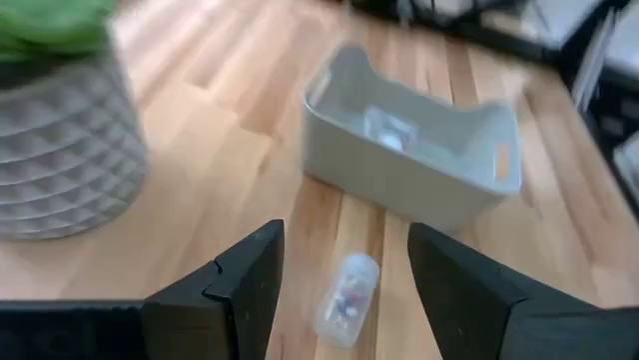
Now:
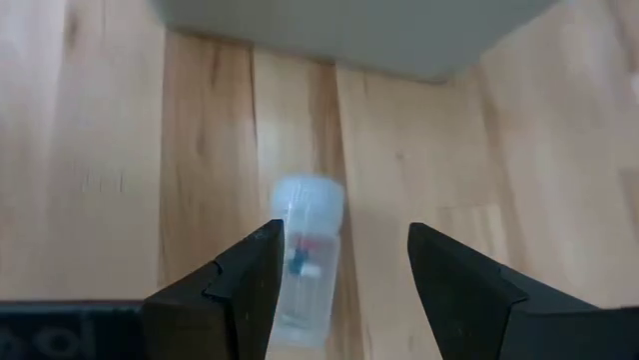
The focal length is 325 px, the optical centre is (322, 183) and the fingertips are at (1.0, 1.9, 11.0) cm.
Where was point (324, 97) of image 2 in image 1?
[377, 226]
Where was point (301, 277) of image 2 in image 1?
[344, 315]
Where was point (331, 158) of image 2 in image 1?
[375, 258]
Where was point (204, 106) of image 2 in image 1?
[313, 215]
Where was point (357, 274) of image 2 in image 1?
[378, 326]
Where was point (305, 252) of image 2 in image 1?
[349, 301]
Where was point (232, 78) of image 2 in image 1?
[330, 205]
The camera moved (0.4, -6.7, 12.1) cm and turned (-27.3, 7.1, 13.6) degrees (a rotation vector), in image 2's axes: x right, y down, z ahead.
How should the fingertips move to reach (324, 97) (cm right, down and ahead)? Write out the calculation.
Match in image 1: (377, 226)
Lens distortion: small
Without the rotation = (377, 226) rotated by (27.3, -7.1, -13.6) degrees = (328, 58)
Disparity in y = 58 - 97 = -39 px
Pixels from centre = 58 - 183 = -125 px
Depth = (focal length * move down - pixels from centre * move ahead) / disparity = (325 * (-6.7) - (-125) * 12.1) / (-39) = (-2177.5 - (-1512.5)) / (-39) = -665 / (-39) = 17.1 cm
Right of the camera = (x - centre x) * depth / focal length = (324 - 322) * 17.1 / 325 = 0.1 cm
Down from the camera = (y - centre y) * depth / focal length = (97 - 183) * 17.1 / 325 = -4.5 cm
Offset = (right, down, depth) - fingertips = (0.1, -4.5, 17.1) - (1.0, 1.9, 11.0) = (-0.9, -6.4, 6.1) cm
Between the fingers? no
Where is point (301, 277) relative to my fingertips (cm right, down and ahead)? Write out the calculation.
Match in image 1: (344, 315)
Lens distortion: small
Without the rotation = (344, 315) rotated by (27.3, -7.1, -13.6) degrees = (314, 151)
Disparity in y = 151 - 277 = -126 px
Pixels from centre = 151 - 183 = -32 px
Depth = (focal length * move down - pixels from centre * move ahead) / disparity = (325 * (-6.7) - (-32) * 12.1) / (-126) = (-2177.5 - (-387.2)) / (-126) = -1790.3 / (-126) = 14.2 cm
Right of the camera = (x - centre x) * depth / focal length = (301 - 322) * 14.2 / 325 = -0.9 cm
Down from the camera = (y - centre y) * depth / focal length = (277 - 183) * 14.2 / 325 = 4.1 cm
Offset = (right, down, depth) - fingertips = (-0.9, 4.1, 14.2) - (1.0, 1.9, 11.0) = (-1.9, 2.2, 3.2) cm
Between the fingers? no
